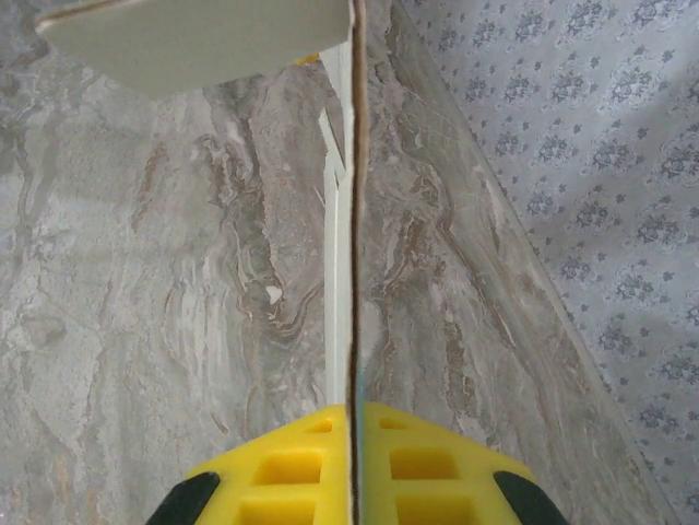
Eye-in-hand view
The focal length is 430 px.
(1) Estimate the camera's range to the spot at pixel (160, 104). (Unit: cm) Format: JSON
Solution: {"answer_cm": 53.5}
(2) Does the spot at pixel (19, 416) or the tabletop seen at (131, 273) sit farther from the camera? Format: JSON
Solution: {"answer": "tabletop seen at (131, 273)"}
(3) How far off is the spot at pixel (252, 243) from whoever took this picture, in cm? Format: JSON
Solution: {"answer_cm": 50.6}
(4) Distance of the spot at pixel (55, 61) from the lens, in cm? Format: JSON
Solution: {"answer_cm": 50.5}
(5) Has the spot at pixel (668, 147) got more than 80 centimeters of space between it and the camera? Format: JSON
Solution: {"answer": false}
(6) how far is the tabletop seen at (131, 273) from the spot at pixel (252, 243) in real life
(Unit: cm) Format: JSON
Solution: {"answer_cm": 13.4}
